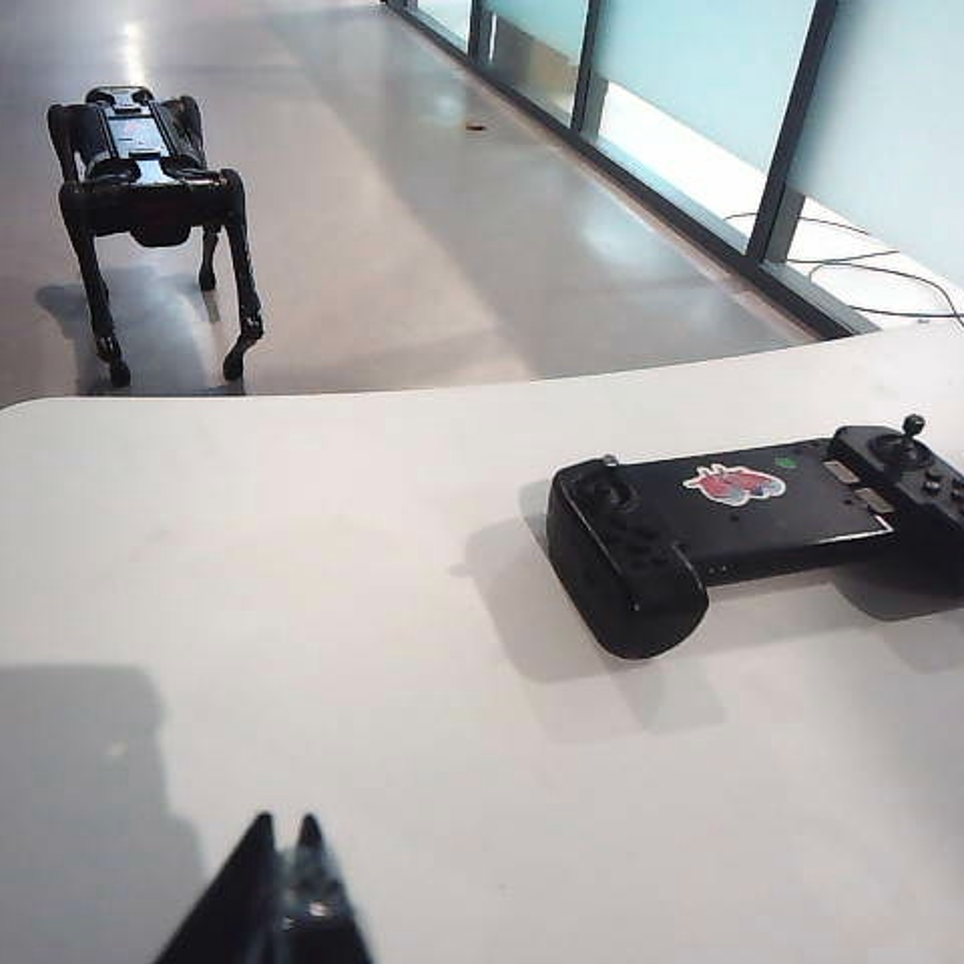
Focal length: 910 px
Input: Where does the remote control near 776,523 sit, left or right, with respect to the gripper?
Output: Right.
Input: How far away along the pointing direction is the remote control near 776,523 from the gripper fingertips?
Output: About 32.3cm.
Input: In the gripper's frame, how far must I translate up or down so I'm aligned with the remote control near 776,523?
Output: Down by 15.6cm.
